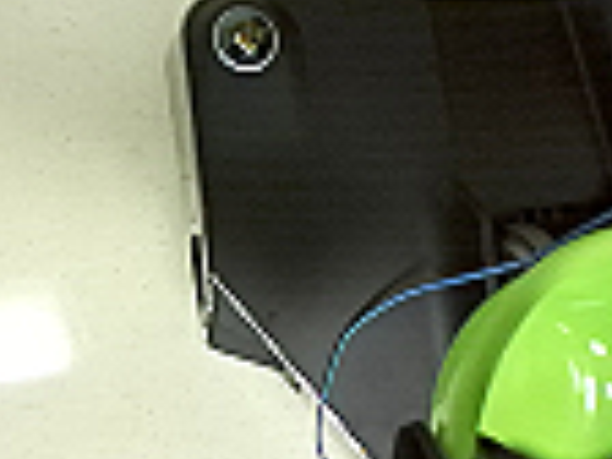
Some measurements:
Is it point (445, 139) or point (177, 325) that's farther from the camera? Tell me briefly.
Answer: Point (177, 325), I'd say.
how much further back is point (106, 133) compared to point (472, 385)
Tell me briefly.
Answer: Looks like 55.9cm.
what depth is point (8, 456) at
Tell me briefly.
Answer: Point (8, 456) sits about 69.8cm away.
How far does the camera sit from point (35, 188)? Tell me briefly.
Answer: The camera is 69.3cm from point (35, 188).
Please verify whether the lens is less than 30cm from point (95, 418). True or false?
Answer: False.
Tell me the distance between point (8, 456) and point (35, 188). Tell me briefly.
Answer: Looks like 35.9cm.
